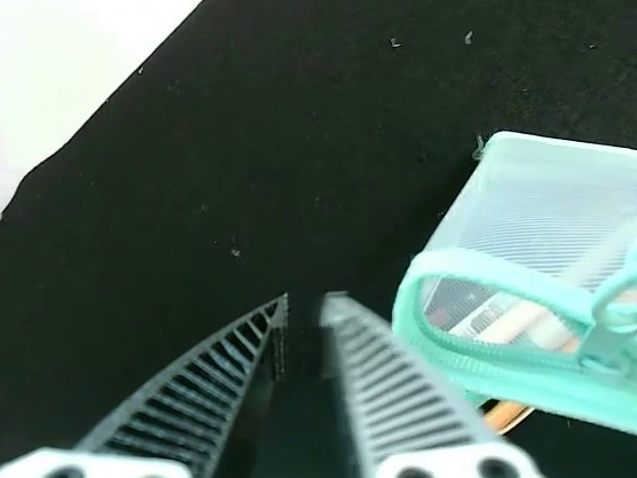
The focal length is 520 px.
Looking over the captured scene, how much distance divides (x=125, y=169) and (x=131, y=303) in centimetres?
10.0

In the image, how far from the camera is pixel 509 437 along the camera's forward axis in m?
0.27

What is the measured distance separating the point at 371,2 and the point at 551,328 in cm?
23.0

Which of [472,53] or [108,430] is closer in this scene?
[108,430]

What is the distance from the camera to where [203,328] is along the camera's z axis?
0.34 m

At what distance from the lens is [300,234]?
33.1cm

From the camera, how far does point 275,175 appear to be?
1.132 ft

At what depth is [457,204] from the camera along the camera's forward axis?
0.29 metres

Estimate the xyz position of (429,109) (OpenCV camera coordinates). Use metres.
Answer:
(0.067, -0.078, 0.314)

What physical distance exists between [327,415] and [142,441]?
0.761ft

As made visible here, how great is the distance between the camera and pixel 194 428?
0.298 ft

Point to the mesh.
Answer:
[510,321]

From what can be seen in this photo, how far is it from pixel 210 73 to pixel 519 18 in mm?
210

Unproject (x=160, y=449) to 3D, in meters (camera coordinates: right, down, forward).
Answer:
(-0.025, 0.034, 0.085)

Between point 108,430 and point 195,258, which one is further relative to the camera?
point 195,258

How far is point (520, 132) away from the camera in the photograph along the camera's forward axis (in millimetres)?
290

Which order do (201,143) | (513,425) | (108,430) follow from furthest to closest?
(201,143), (513,425), (108,430)

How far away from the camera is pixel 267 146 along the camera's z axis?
1.153ft
